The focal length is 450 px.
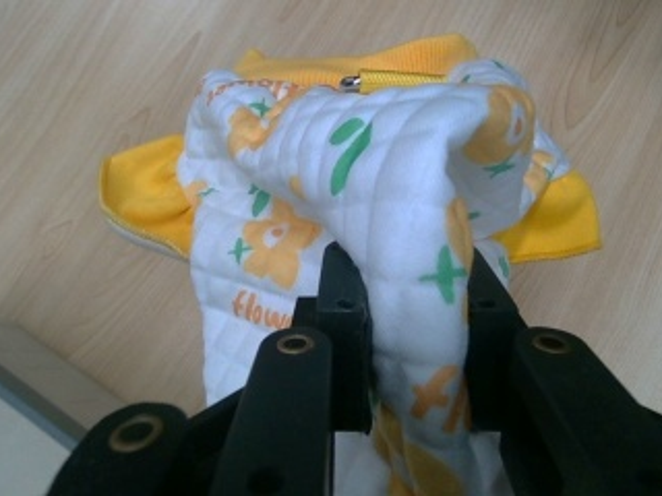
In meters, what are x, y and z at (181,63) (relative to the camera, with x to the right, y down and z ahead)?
(-0.113, -0.139, 0.342)

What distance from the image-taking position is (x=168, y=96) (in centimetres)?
33.7

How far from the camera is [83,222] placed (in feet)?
1.064

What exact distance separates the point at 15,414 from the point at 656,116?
0.460m

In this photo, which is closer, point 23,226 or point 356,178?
point 356,178

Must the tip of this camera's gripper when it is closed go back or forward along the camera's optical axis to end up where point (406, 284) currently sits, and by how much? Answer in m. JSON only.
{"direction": "back", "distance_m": 0.036}

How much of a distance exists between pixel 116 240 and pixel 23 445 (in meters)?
0.141

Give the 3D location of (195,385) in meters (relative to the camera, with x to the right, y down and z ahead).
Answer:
(-0.086, 0.087, 0.288)

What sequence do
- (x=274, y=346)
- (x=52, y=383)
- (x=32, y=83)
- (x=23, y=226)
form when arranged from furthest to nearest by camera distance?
(x=32, y=83)
(x=23, y=226)
(x=52, y=383)
(x=274, y=346)

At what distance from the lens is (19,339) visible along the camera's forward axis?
0.940 ft

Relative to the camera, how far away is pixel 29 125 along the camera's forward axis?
0.348 meters

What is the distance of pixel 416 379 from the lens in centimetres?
7.8

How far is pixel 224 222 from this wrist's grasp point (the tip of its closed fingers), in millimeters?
68

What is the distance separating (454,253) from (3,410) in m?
0.339

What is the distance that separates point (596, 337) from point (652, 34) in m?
0.214

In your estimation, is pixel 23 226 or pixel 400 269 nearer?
pixel 400 269

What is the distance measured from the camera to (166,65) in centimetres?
34.4

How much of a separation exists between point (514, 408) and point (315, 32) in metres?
0.322

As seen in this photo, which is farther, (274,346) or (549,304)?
(549,304)

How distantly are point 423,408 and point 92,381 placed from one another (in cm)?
27.6

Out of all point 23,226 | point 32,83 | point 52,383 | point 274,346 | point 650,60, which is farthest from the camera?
point 32,83

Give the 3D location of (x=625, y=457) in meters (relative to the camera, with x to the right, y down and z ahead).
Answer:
(0.033, 0.024, 0.048)

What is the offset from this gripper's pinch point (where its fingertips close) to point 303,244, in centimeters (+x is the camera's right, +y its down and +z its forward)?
(-2.3, -0.8, 1.8)

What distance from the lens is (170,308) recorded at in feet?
0.990

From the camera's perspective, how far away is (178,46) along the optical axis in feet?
1.135

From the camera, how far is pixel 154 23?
35.3 centimetres

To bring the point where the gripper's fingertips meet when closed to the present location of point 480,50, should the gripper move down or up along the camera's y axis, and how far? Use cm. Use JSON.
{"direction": "up", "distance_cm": 14.7}
